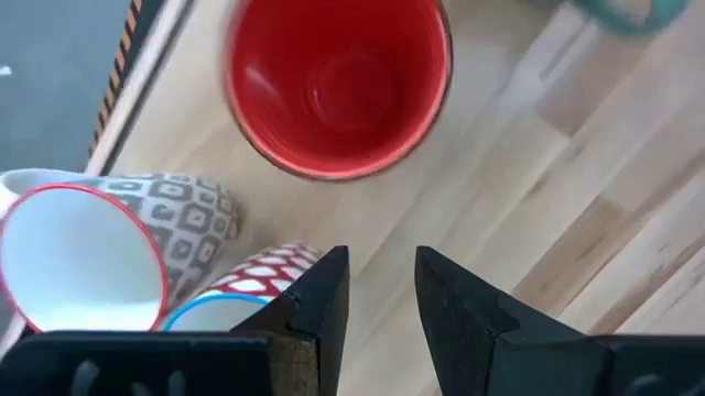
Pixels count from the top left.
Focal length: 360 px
Give the depth of the grey-patterned mug @ column 76, row 253 relative to the camera. Answer in a sentence.
=> The z-distance from the camera to the grey-patterned mug @ column 76, row 253 is 16.6 centimeters.
How far into the scene is the red mug @ column 335, row 81, counting from the camera? Answer in a sentence.
=> In camera coordinates, the red mug @ column 335, row 81 has a depth of 23.2 centimeters.
Quick one: depth of the surface at column 203, row 143? Answer in a sentence.
=> Looking through the camera, the surface at column 203, row 143 is about 25.1 centimeters away.
Estimate how far from the lens the red-patterned mug @ column 259, row 287 is. Answer in a sentence.
=> The camera sees the red-patterned mug @ column 259, row 287 at a depth of 16.1 centimeters.
How far off is the surface at column 107, row 351 from whoever took this picture? Answer in a sentence.
=> The image puts the surface at column 107, row 351 at a depth of 3.5 centimeters.
The surface at column 101, row 57 vs the surface at column 359, row 89: is the first one nearer the camera?
=> No.
Depth estimate for the surface at column 620, row 190, please. Answer in a sentence.
=> The estimated depth of the surface at column 620, row 190 from the camera is 26.8 centimeters.
